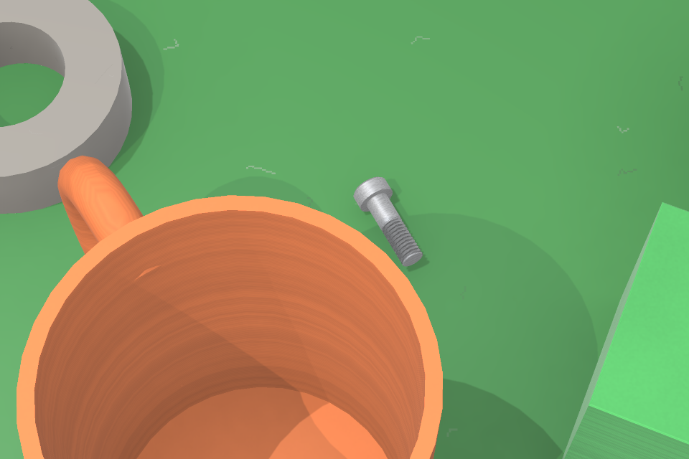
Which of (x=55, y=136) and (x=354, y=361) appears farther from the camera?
(x=55, y=136)

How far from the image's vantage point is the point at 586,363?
1.095ft

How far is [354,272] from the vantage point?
25.2 cm

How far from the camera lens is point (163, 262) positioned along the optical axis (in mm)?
258

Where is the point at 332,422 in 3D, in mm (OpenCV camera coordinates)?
(-3, 45, 323)

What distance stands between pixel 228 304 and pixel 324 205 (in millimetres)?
77

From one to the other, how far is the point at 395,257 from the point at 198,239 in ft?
0.330

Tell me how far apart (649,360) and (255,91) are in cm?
14.0

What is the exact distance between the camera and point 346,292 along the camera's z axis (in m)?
0.263

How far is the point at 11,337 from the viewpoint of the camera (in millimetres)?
337

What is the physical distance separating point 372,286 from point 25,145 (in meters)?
0.127

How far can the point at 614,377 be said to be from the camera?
0.277 meters

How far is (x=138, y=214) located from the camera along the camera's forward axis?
0.858ft

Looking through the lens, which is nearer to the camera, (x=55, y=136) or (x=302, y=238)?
(x=302, y=238)

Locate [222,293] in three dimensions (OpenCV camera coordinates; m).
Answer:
(-0.025, 0.013, 0.278)

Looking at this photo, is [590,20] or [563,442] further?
[590,20]

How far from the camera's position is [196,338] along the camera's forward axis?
0.964 ft
